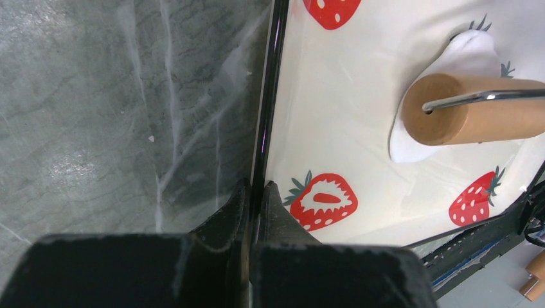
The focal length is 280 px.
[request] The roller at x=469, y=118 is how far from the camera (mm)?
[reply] around 145 mm
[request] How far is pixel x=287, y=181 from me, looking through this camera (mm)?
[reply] around 163 mm
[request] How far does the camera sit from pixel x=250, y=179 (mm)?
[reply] around 154 mm
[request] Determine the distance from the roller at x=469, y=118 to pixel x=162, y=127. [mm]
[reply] around 154 mm
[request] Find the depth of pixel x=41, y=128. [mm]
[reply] around 102 mm
